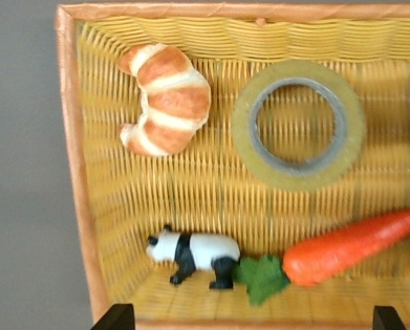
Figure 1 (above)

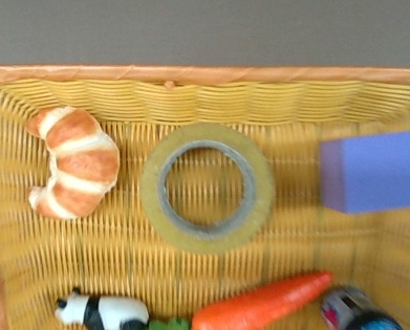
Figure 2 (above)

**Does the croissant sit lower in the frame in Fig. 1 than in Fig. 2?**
no

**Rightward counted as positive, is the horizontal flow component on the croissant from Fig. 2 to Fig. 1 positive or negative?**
positive

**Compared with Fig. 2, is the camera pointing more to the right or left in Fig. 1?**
left

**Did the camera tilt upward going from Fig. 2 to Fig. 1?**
no

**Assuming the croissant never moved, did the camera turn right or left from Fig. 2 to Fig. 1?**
left

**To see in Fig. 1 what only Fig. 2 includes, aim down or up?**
up

